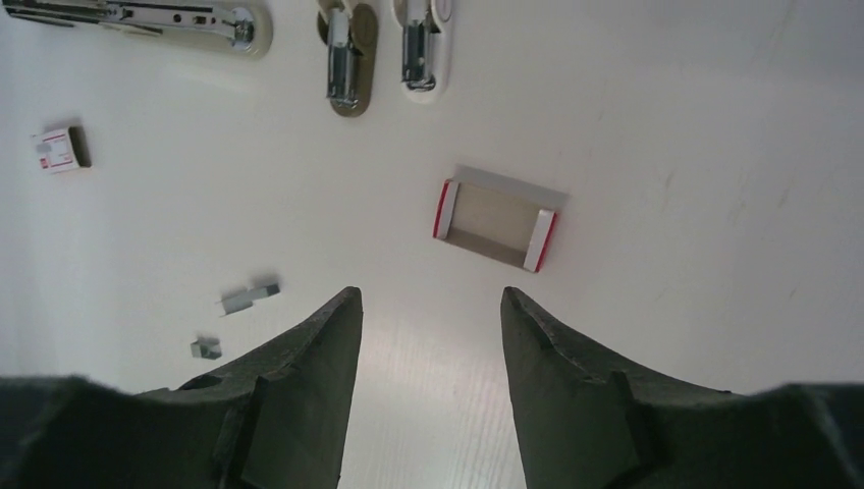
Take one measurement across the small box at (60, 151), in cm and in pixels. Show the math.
Actual size ≈ 3.7 cm
Endpoints: (56, 131), (65, 170)
Apparent size = √((65 - 56)² + (170 - 131)²) = 40 px
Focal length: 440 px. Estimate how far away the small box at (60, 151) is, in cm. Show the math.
Depth = focal length · actual size / apparent size = 440 · 3.7 / 40 = 40.7 cm
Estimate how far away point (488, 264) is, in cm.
27.0
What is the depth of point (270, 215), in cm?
33.6
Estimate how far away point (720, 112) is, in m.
0.20
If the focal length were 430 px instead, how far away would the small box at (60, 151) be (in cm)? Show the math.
Depth = focal length · actual size / apparent size = 430 · 3.7 / 40 = 39.8 cm
